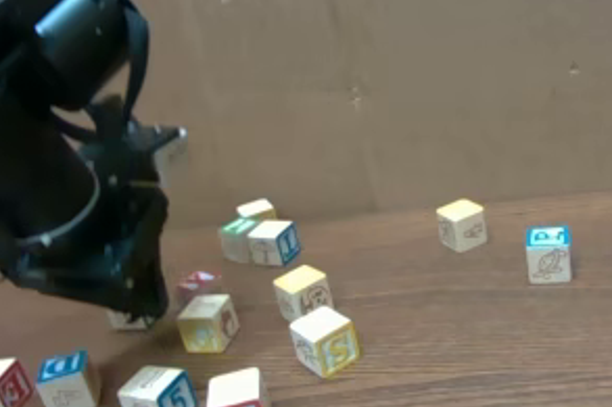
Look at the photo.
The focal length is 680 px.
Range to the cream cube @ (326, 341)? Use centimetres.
43 centimetres, roughly.
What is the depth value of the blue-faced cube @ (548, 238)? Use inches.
It's roughly 19 inches from the lens.
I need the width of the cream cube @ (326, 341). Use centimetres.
About 4 centimetres, judging by the image.
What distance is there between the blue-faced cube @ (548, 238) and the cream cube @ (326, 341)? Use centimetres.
They're about 17 centimetres apart.
